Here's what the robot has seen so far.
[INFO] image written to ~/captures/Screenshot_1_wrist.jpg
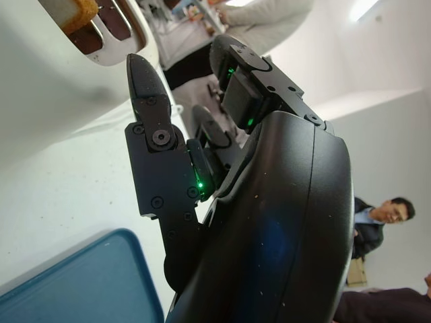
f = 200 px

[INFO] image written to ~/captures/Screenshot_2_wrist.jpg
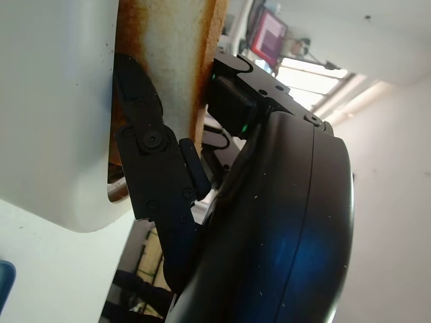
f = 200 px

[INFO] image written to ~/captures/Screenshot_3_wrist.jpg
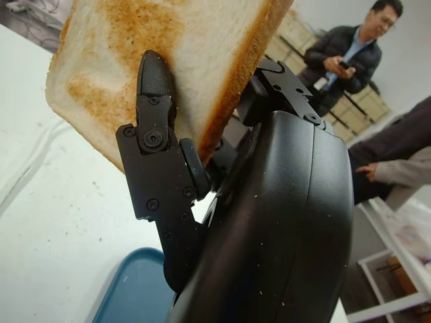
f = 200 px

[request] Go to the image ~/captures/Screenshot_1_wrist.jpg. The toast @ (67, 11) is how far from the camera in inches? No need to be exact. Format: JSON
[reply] {"estimate_in": 4}
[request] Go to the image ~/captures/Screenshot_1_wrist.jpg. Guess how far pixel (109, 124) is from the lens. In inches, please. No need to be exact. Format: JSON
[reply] {"estimate_in": 12}
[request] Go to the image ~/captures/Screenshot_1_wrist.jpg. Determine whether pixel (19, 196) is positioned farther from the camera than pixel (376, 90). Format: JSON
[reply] {"estimate": false}
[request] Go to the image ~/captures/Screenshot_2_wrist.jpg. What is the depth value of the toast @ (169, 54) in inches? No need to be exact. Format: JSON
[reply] {"estimate_in": 3}
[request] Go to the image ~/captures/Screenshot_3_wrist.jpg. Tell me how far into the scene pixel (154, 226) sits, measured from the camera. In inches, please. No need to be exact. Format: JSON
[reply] {"estimate_in": 11}
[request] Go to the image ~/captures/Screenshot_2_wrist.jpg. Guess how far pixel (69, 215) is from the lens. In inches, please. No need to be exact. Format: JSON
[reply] {"estimate_in": 4}
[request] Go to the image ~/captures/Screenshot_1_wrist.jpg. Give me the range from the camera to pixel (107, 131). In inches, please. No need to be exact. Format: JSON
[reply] {"estimate_in": 12}
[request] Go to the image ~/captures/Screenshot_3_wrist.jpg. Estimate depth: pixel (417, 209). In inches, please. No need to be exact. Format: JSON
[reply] {"estimate_in": 38}
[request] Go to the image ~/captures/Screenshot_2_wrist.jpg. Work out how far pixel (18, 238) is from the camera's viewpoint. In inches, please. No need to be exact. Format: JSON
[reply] {"estimate_in": 9}
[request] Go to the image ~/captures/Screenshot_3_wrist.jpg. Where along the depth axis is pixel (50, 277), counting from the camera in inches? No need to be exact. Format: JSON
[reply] {"estimate_in": 7}
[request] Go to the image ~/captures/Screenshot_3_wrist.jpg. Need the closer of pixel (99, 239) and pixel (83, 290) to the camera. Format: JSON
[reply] {"estimate": "pixel (83, 290)"}
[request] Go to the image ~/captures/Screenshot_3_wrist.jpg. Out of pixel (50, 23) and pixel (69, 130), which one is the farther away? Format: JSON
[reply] {"estimate": "pixel (50, 23)"}
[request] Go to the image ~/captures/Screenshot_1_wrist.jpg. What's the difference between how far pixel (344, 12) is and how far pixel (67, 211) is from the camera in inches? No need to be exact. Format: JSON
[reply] {"estimate_in": 107}
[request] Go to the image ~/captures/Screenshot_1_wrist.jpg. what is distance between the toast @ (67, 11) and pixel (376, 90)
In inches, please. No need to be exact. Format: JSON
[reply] {"estimate_in": 153}
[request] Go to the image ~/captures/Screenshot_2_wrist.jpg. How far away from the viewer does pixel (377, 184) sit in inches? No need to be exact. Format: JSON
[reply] {"estimate_in": 104}
